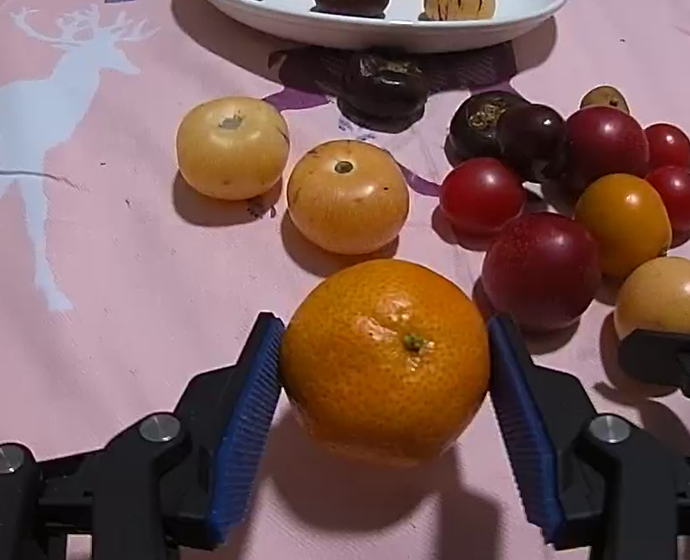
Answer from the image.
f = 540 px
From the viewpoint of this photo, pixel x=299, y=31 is 237 millimetres away.
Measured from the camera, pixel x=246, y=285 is 181 millimetres away.
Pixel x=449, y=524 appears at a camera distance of 134 millimetres.
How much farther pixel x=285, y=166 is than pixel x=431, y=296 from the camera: 87 millimetres.
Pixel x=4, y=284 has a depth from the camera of 168 millimetres.
